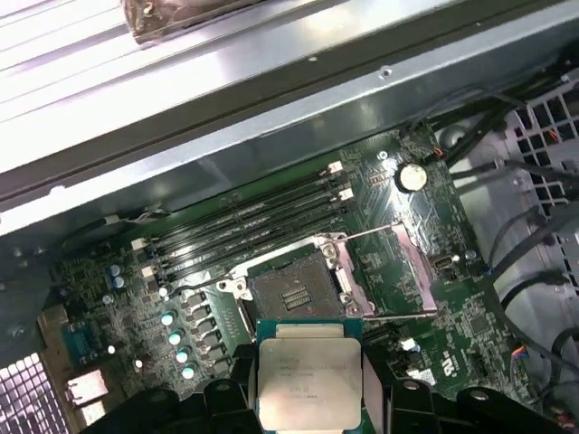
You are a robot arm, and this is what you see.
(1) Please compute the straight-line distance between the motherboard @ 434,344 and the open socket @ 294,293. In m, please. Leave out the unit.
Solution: 0.115
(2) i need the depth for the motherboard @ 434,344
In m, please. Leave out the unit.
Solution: 0.271
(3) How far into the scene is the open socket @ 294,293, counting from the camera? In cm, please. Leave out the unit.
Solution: 26.4
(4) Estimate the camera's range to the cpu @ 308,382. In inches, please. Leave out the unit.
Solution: 5.6
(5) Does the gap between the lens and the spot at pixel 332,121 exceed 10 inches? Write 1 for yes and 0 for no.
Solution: 0
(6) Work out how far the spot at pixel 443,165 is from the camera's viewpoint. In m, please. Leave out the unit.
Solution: 0.274
